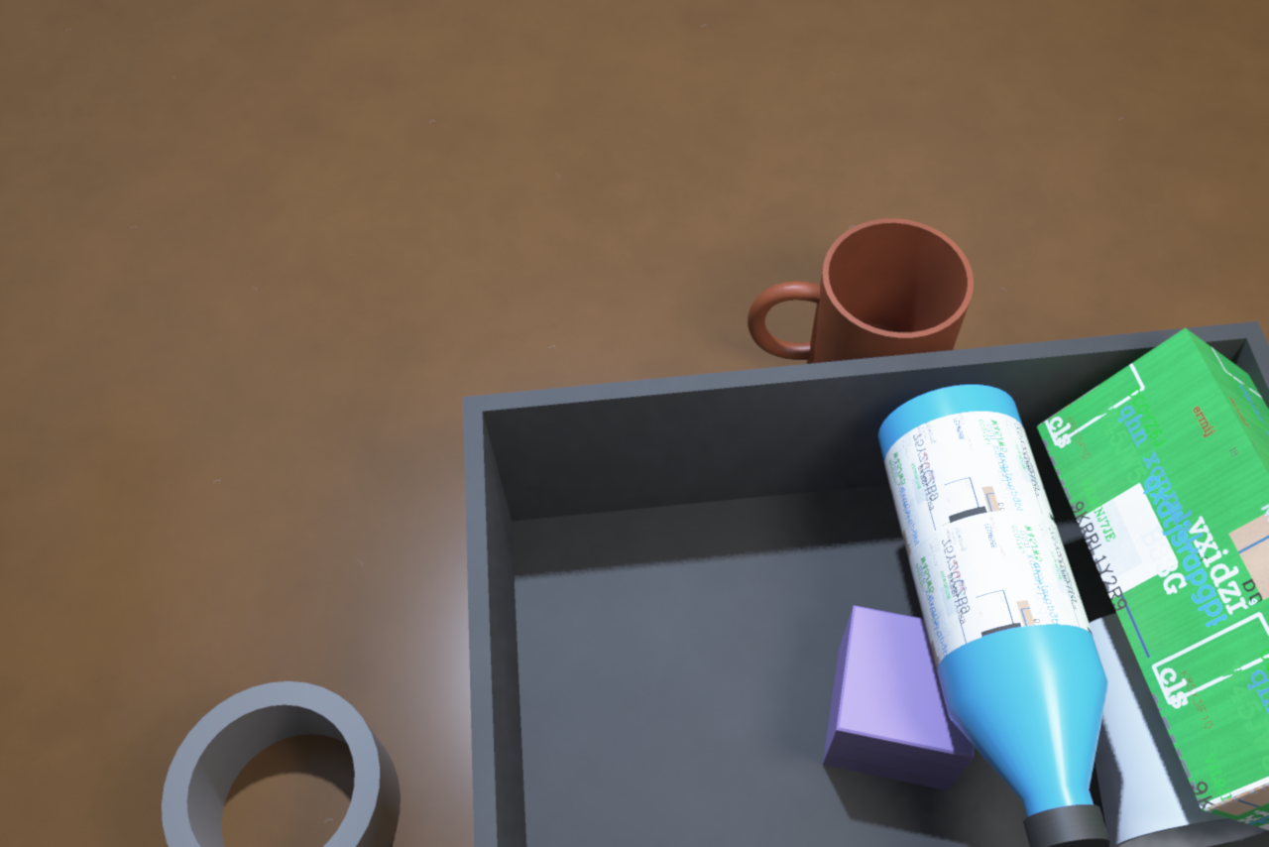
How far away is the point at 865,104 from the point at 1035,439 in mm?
294

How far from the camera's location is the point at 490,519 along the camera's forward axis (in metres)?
0.548

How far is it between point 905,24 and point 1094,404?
40.4 centimetres

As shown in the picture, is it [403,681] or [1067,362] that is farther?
[403,681]

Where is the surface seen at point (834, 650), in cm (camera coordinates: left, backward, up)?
(-10.3, -61.6, -11.7)

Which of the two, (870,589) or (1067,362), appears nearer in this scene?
(1067,362)

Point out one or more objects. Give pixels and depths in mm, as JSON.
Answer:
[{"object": "mug", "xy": [878, 293], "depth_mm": 692}, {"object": "bottle", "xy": [1000, 603], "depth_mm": 493}]

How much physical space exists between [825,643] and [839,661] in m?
0.023

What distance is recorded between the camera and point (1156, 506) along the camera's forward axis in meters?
0.518

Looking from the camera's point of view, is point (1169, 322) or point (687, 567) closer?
point (687, 567)

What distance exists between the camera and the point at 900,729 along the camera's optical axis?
1.750 ft

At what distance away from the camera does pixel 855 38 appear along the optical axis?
84.8 centimetres

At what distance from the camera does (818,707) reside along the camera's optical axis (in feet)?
1.971

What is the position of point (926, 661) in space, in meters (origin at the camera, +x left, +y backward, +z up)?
(-0.134, -0.549, -0.109)

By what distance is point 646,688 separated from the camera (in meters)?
0.608

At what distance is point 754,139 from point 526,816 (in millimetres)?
460

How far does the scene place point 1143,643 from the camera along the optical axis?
0.501 metres

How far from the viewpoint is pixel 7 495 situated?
26.76 inches
